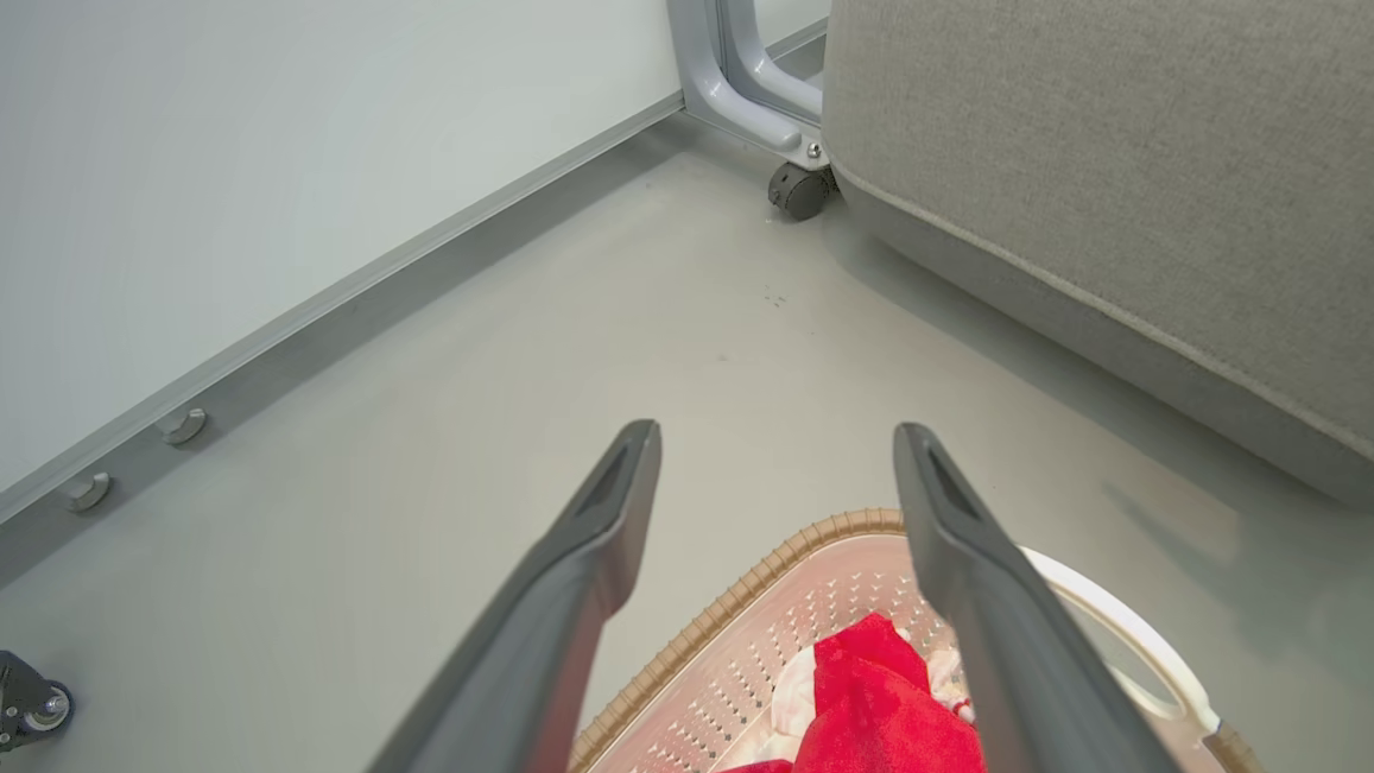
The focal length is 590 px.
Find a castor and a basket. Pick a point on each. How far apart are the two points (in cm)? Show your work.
Castor: at (797, 188), depth: about 57.0 cm
Basket: at (714, 628), depth: about 24.4 cm
Difference in the image plane: about 31.4 cm
Depth difference = 57.0 - 24.4 = 32.6 cm
Straight-line distance = sqrt(difference in the image plane^2 + depth difference^2) = sqrt(31.4^2 + 32.6^2) = 45.3 cm
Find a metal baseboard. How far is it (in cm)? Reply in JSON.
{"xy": [296, 321], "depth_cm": 46.1}
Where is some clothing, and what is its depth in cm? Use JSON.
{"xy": [879, 749], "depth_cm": 25.3}
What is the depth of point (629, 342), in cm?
50.9
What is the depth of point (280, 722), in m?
0.346
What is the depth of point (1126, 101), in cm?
28.9
